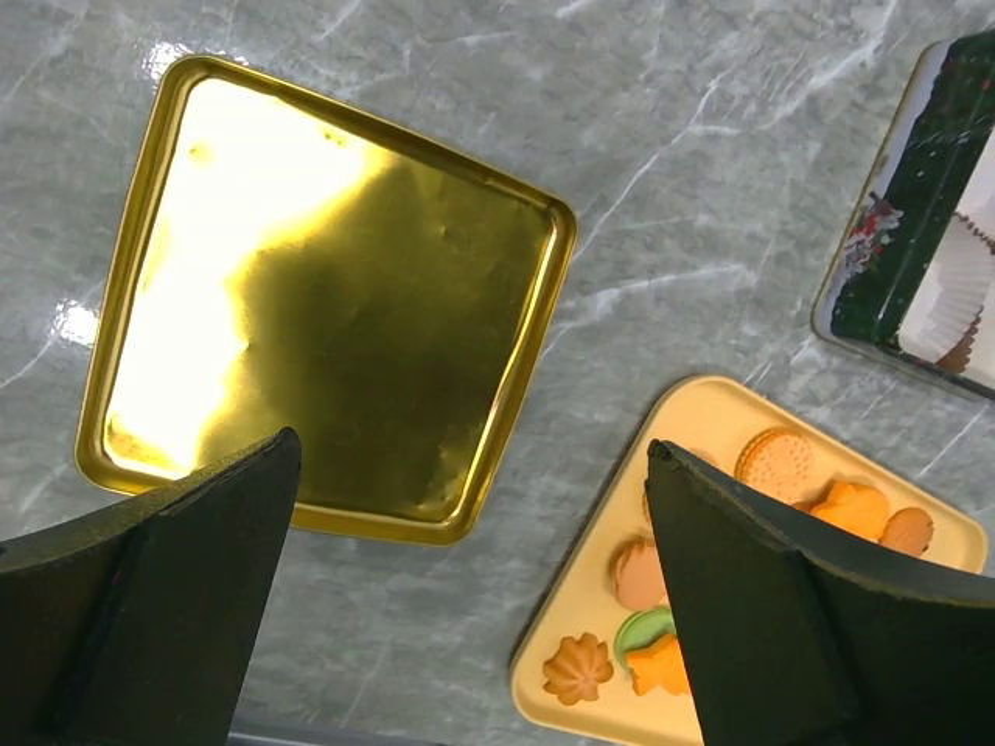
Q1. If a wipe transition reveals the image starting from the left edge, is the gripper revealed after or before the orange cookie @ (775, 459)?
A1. before

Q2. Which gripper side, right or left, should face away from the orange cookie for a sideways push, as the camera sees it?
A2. left

